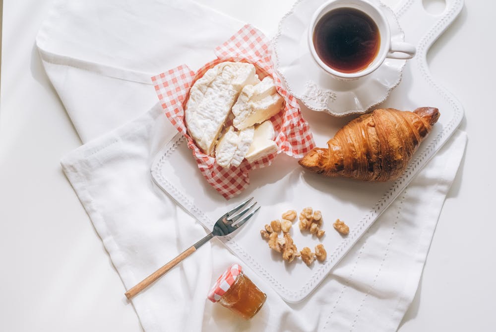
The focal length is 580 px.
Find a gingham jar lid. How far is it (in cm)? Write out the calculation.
Pixel: (224, 282)
Endpoints: (210, 300), (238, 264)
Span in the image = √((238 − 210)² + (300 − 264)²) = 46 px
Real span ≈ 4.4 cm
Distance from the camera = focal length × real span / span in the image = 580 × 4.4 / 46 = 55.5 cm
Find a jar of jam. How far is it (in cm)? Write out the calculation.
Pixel: (237, 292)
Endpoints: (218, 278), (259, 309)
Span in the image = √((259 − 218)² + (309 − 278)²) = 51 px
Real span ≈ 5.0 cm
Distance from the camera = focal length × real span / span in the image = 580 × 5.0 / 51 = 56.9 cm
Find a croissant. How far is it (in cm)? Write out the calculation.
Pixel: (374, 145)
Endpoints: (308, 169), (438, 117)
Span in the image = √((438 − 308)² + (169 − 117)²) = 140 px
Real span ≈ 13.7 cm
Distance from the camera = focal length × real span / span in the image = 580 × 13.7 / 140 = 56.8 cm
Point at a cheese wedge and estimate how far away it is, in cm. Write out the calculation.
Pixel: (215, 101)
Endpoints: (193, 139), (238, 62)
Span in the image = √((238 − 193)² + (139 − 62)²) = 89 px
Real span ≈ 8.6 cm
Distance from the camera = focal length × real span / span in the image = 580 × 8.6 / 89 = 56.0 cm
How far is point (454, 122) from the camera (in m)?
0.597
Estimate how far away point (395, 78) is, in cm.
57.6
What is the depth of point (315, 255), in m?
0.586
